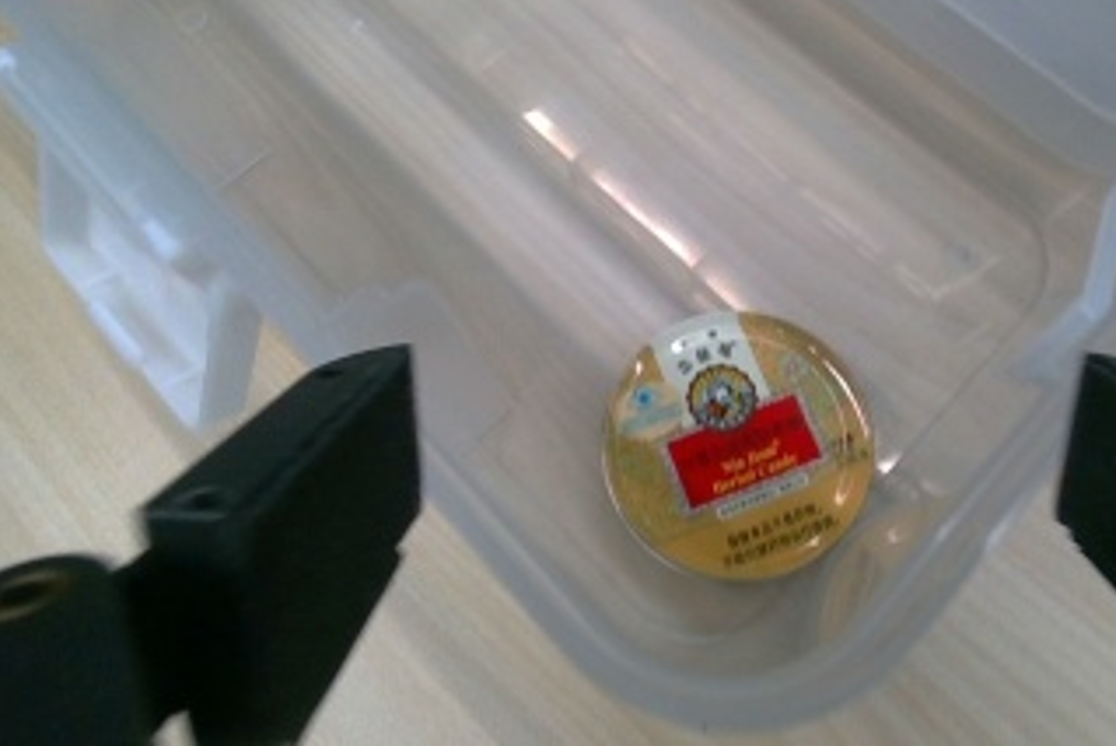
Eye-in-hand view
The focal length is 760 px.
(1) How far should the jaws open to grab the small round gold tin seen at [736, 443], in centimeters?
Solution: 6.9
